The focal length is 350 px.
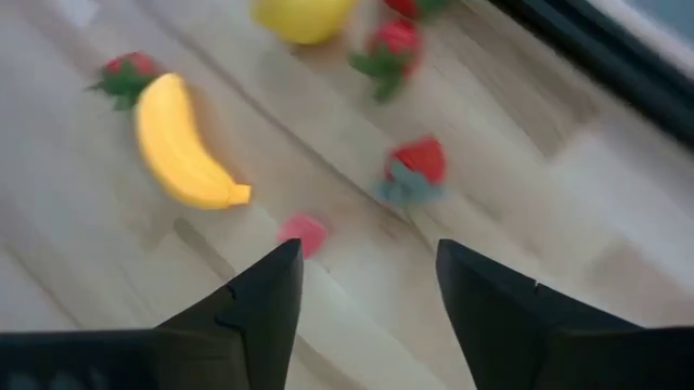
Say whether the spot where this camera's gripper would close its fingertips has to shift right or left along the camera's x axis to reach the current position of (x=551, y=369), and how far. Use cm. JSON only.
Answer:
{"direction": "right", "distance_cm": 2.4}

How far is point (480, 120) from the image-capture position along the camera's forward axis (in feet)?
0.677

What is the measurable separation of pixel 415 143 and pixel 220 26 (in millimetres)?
157

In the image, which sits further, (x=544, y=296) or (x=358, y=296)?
(x=358, y=296)

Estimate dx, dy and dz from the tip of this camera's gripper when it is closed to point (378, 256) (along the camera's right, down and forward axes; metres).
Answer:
(0.010, 0.019, 0.111)

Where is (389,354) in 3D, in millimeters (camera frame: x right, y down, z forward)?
(27, 99, 219)

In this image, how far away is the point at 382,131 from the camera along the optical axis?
219 mm

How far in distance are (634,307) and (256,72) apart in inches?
10.48

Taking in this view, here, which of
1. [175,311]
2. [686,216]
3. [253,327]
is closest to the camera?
[253,327]

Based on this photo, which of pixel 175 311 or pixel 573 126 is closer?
pixel 573 126

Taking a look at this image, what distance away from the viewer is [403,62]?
0.702 ft

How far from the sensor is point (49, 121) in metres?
0.270

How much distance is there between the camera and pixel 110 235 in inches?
10.24

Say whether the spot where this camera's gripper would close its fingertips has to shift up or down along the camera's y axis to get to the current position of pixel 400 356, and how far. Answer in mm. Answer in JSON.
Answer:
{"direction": "down", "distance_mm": 82}

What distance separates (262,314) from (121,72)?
0.238 meters

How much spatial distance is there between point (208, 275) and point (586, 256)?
23.6 cm

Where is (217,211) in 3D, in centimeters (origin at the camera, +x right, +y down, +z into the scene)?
(-8.9, 1.1, 24.3)

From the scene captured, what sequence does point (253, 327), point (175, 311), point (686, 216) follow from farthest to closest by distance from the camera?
1. point (175, 311)
2. point (686, 216)
3. point (253, 327)

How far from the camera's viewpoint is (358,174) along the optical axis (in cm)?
22.2

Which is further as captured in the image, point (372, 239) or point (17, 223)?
point (17, 223)

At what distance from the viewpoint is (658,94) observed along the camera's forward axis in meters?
0.184

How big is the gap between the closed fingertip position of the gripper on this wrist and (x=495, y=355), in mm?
43

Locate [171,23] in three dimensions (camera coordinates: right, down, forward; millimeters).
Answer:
(-124, -122, 247)

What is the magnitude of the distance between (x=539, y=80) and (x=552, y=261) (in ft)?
0.340

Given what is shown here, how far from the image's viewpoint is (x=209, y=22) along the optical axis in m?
0.242

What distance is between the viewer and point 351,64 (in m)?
0.222

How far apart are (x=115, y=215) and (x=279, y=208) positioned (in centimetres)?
12.9
